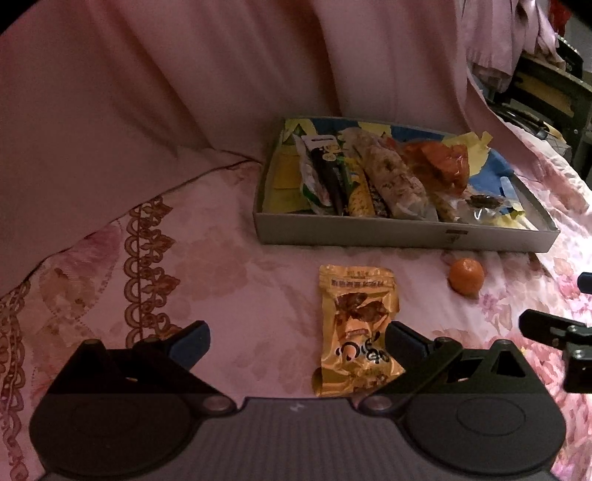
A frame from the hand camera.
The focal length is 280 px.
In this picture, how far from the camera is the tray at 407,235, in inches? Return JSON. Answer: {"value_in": 9.0}
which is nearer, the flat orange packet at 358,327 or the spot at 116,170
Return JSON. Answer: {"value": "flat orange packet at 358,327"}
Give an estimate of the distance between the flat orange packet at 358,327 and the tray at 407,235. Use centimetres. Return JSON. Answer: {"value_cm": 10.1}
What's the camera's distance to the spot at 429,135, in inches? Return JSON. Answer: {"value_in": 15.3}
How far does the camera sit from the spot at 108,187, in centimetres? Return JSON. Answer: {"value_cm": 27.1}
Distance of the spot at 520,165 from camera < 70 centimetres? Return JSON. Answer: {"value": true}
